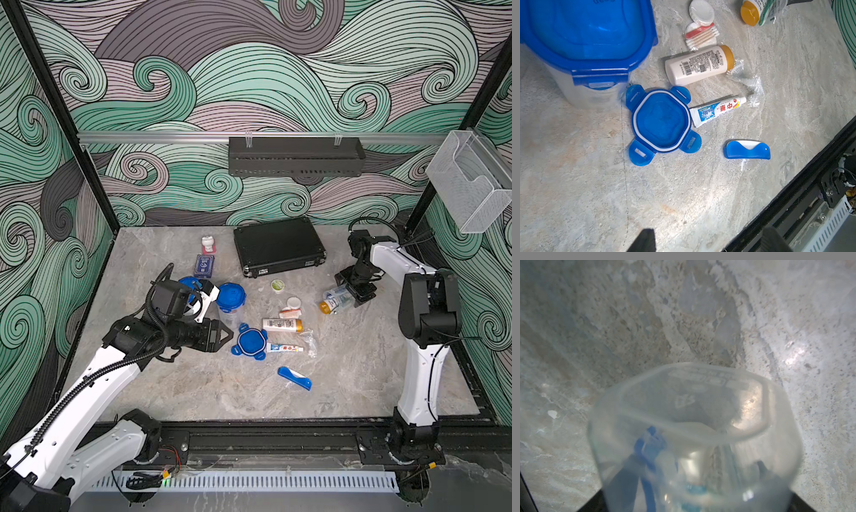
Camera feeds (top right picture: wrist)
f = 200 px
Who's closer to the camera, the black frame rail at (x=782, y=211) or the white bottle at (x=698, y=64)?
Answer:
the white bottle
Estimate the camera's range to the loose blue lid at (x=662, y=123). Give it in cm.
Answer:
roughly 28.8 cm
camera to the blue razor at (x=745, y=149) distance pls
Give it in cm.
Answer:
roughly 35.0 cm
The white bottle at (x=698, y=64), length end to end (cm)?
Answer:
roughly 11.7 cm
